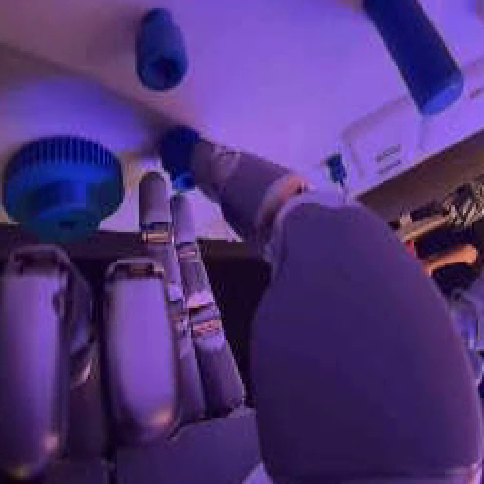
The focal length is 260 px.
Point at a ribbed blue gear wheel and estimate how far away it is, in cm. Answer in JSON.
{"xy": [61, 184], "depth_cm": 9.3}
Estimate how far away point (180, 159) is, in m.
0.116
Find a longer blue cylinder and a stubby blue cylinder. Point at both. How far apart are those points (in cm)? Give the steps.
Longer blue cylinder: at (412, 40), depth ≈ 5.7 cm
Stubby blue cylinder: at (162, 49), depth ≈ 5.2 cm
Difference across the image ≈ 6.8 cm
Depth difference = 5.7 - 5.2 = 0.5 cm
Distance = √(difference across the image² + depth difference²) = √(6.8² + 0.5²) = 6.8 cm
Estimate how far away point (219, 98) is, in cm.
9.9
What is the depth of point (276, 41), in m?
0.078
